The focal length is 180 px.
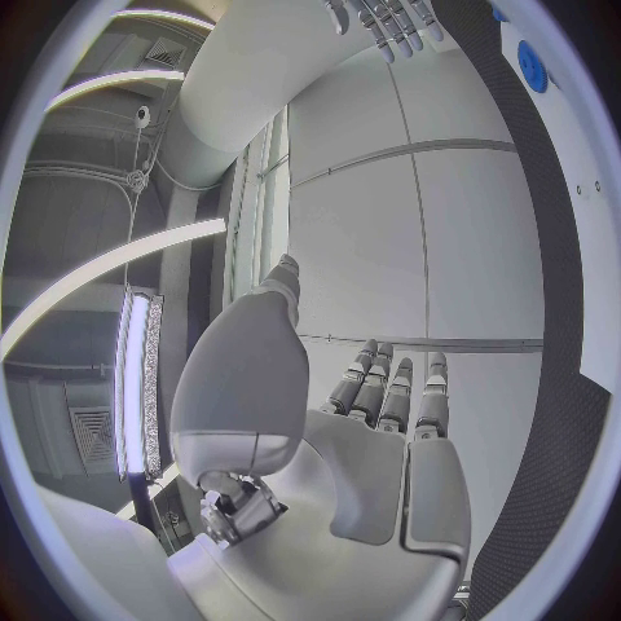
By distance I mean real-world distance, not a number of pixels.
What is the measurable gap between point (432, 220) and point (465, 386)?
0.615 m

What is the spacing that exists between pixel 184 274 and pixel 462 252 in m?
2.126

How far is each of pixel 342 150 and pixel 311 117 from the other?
1.341 ft

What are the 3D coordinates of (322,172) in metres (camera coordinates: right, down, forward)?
(0.061, -0.692, 0.955)

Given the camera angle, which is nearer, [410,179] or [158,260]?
[410,179]

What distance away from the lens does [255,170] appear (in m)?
1.604

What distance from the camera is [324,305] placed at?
99.9 centimetres

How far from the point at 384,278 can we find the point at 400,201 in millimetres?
321

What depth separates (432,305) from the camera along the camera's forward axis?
0.677 m

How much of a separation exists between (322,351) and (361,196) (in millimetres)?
722

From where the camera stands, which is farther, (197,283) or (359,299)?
(197,283)

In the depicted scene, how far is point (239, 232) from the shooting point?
1.585 metres

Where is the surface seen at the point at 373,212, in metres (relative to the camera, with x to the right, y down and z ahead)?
(0.307, -0.409, 0.812)

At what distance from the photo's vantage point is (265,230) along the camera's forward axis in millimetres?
1669

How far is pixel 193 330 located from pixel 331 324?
1.404 m

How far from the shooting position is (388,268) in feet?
2.583

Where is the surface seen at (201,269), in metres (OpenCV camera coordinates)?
(-1.113, -0.345, 1.528)

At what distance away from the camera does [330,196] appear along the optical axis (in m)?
0.943

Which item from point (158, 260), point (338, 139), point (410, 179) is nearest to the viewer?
point (410, 179)

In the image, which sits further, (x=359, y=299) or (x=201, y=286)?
(x=201, y=286)

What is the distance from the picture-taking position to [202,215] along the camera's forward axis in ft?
4.948

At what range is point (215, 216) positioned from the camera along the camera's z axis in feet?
5.146

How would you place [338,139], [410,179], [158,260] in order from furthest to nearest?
[158,260]
[338,139]
[410,179]
